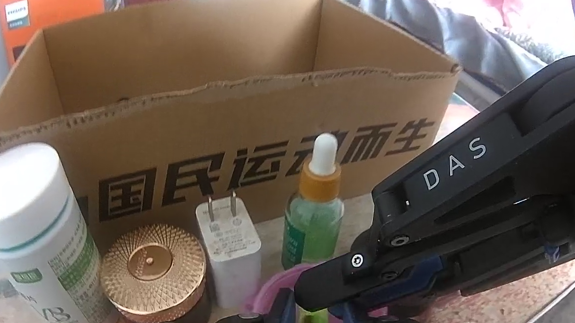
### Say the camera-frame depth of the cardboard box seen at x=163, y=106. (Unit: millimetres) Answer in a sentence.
The cardboard box seen at x=163, y=106 is at a depth of 152 mm.

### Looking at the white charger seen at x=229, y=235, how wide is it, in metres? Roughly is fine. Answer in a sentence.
The white charger seen at x=229, y=235 is roughly 0.03 m across.

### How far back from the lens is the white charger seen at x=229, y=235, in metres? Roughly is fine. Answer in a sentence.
Relative to the camera, the white charger seen at x=229, y=235 sits at a depth of 0.18 m.

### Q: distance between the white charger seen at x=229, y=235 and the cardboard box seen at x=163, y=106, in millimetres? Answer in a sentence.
The cardboard box seen at x=163, y=106 lies at a distance from the white charger seen at x=229, y=235 of about 70 mm.

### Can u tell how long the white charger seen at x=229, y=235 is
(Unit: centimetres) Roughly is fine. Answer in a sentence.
Taking its longest dimension, the white charger seen at x=229, y=235 measures about 6 cm.

